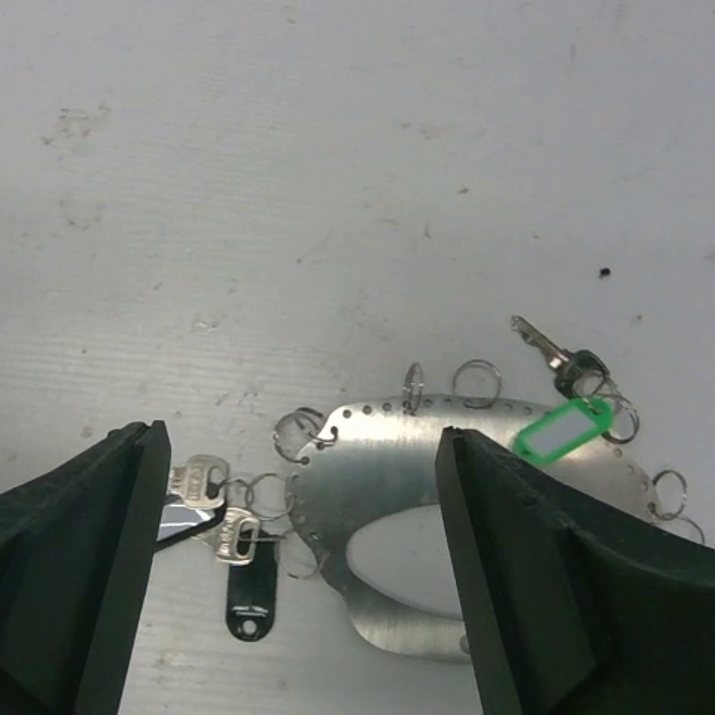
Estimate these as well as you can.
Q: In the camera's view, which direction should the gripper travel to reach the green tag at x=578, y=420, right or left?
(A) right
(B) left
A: (A) right
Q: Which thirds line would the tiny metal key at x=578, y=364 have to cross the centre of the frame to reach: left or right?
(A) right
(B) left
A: (B) left
